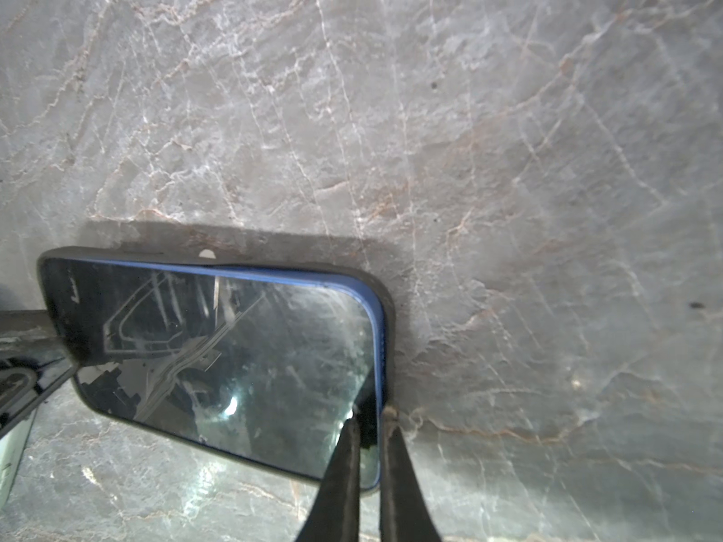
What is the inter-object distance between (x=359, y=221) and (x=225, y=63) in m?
0.067

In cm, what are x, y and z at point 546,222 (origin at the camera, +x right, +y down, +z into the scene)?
(4.8, -1.2, 7.8)

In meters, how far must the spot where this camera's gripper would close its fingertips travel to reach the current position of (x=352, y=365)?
0.021

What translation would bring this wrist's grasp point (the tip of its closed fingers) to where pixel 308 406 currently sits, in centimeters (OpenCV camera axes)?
(-1.9, -0.5, 0.8)

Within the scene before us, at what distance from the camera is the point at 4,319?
0.134m

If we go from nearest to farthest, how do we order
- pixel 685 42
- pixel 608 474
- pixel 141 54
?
pixel 685 42
pixel 608 474
pixel 141 54

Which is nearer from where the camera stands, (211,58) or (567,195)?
(567,195)

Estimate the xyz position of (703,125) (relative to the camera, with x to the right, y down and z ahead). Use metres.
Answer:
(0.075, -0.030, 0.064)

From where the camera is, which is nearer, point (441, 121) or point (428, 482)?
point (441, 121)

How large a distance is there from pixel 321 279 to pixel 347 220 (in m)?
0.020

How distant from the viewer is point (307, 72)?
91mm

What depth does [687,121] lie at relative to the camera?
6.5cm

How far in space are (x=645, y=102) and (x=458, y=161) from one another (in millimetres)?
42

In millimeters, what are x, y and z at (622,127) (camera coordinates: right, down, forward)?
(61, -32, 69)

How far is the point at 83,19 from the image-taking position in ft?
0.384

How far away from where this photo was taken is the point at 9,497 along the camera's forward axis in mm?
220

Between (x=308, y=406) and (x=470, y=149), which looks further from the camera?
(x=308, y=406)

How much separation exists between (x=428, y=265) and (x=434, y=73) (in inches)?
1.93

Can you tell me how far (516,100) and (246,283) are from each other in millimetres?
91

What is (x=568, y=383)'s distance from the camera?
0.084m

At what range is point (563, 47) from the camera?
0.070 meters

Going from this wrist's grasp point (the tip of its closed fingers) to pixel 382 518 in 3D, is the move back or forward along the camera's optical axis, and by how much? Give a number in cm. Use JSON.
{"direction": "back", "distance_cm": 3.1}

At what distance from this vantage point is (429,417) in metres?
0.101

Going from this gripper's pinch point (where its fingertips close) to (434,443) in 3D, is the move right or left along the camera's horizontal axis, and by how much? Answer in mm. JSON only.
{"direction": "right", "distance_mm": 23}

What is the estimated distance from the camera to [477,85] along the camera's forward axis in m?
0.077

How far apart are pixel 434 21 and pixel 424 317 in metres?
0.076

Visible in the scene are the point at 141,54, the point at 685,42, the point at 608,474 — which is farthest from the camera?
the point at 141,54
